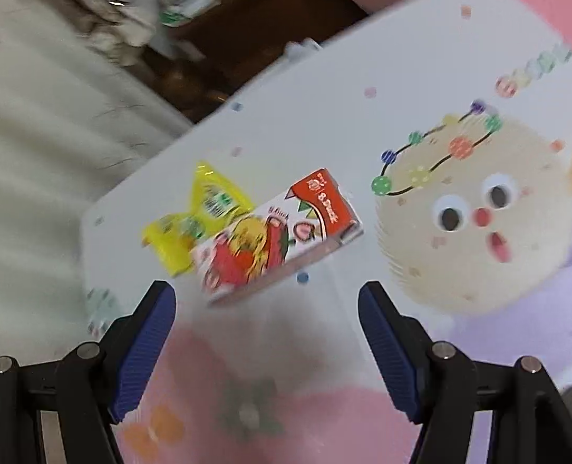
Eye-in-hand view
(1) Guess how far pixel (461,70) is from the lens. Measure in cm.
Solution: Close to 25.7 cm.
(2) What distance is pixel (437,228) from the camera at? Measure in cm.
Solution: Around 24.3 cm.
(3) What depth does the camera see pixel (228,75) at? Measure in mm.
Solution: It's roughly 1075 mm from the lens.
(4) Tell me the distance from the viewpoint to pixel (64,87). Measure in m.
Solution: Roughly 0.561 m.
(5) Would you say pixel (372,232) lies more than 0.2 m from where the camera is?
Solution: yes
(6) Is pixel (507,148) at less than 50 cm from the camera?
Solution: yes
